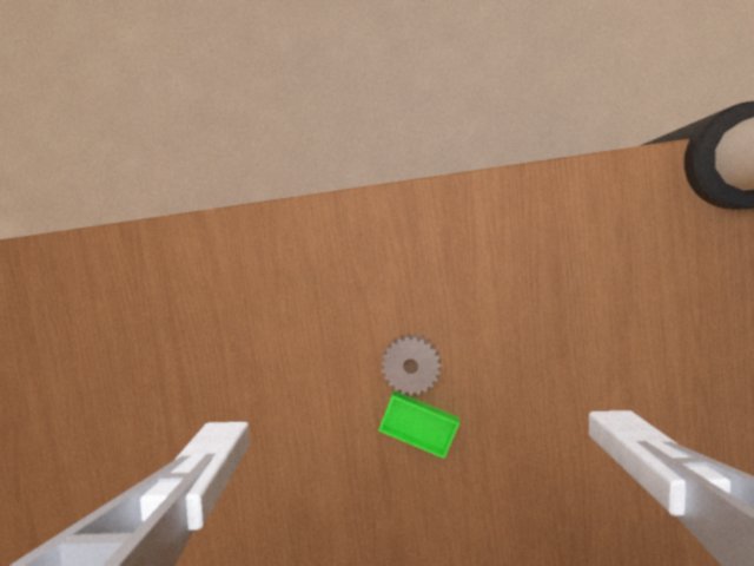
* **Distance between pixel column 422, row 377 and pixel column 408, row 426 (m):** 0.062
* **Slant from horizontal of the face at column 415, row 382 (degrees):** 0
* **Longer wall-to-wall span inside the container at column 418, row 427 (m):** 0.066
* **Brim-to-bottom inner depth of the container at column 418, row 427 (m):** 0.012
